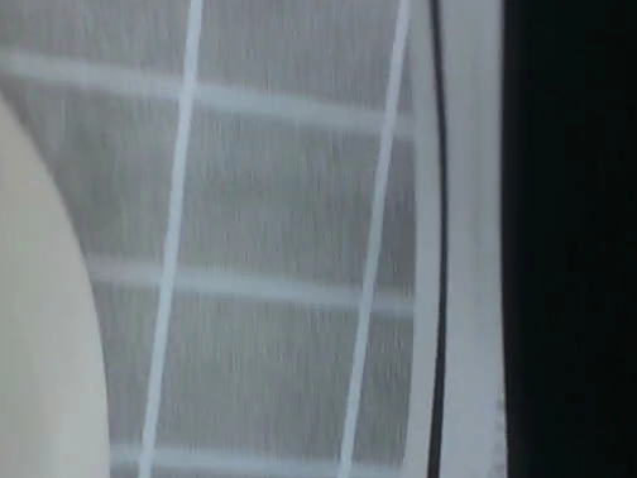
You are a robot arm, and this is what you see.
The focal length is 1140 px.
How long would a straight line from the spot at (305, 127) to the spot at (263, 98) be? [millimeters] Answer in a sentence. The distance is about 12 millimetres.
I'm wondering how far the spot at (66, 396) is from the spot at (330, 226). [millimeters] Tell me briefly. Approximately 82 millimetres.
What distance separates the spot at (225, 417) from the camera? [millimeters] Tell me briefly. Roughly 260 millimetres.
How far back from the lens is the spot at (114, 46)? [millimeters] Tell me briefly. Looks like 251 millimetres.
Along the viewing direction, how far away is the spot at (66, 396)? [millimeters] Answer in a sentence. The depth is 210 millimetres.
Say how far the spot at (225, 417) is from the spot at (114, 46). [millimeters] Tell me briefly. Estimated: 87 millimetres.
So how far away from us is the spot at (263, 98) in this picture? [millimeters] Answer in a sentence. It's 262 millimetres away.
